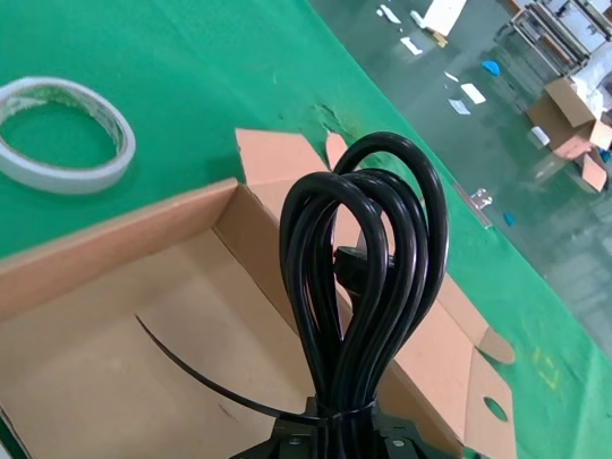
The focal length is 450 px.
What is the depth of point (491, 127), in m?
3.463
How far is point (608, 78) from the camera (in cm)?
494.6
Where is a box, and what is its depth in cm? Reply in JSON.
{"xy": [561, 113], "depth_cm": 378.4}
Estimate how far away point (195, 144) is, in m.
0.380
